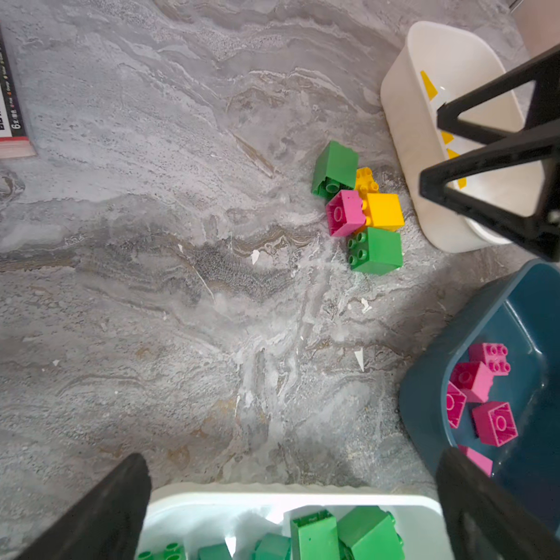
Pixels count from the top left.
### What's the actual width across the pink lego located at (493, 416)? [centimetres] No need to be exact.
About 4 centimetres

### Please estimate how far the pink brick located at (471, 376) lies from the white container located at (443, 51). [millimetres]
About 361 millimetres

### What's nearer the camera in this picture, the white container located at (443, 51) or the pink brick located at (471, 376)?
The pink brick

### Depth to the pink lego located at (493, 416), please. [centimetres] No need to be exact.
About 32 centimetres

